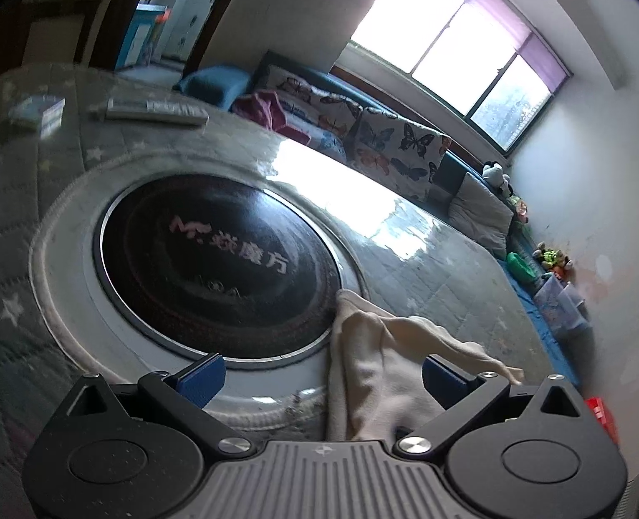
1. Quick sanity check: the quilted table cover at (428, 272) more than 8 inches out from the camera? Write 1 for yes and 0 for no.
1
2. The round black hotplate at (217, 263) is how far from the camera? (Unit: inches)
Depth: 9.7 inches.
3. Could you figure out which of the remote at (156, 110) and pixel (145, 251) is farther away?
It would be the remote at (156, 110).
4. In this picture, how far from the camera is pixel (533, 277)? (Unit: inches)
About 72.1 inches from the camera.
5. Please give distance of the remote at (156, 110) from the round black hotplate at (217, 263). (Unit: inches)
11.1 inches or so.
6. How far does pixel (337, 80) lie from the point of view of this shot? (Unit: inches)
Roughly 67.7 inches from the viewpoint.
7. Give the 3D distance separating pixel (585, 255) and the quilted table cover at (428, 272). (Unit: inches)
Roughly 88.2 inches.
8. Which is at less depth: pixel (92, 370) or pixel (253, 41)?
Pixel (92, 370) is in front.
